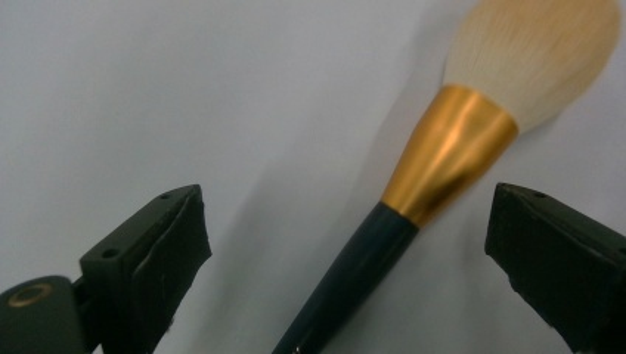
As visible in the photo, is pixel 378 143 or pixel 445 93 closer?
pixel 445 93

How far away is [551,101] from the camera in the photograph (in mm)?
99

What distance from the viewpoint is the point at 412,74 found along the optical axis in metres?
0.129

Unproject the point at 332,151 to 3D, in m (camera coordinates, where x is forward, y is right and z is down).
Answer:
(0.128, 0.008, -0.010)

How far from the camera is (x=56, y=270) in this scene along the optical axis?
129 mm

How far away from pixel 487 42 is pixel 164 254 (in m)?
0.109

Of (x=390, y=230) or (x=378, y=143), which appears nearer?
(x=390, y=230)

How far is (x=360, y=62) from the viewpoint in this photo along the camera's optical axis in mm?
131

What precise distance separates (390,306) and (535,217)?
6.6cm

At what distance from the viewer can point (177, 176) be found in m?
0.130

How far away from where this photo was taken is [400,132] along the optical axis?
5.02 inches

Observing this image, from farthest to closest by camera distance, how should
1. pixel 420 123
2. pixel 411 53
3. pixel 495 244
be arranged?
pixel 411 53 → pixel 420 123 → pixel 495 244

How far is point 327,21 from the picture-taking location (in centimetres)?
13.4

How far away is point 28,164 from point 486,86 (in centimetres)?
17.9

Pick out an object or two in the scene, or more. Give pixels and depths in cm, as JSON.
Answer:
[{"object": "brush", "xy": [449, 148], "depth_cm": 10.3}]

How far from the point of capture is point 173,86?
0.441 feet

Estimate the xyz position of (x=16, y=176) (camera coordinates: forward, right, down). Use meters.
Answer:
(0.134, -0.125, -0.001)

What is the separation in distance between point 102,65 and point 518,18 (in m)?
0.158
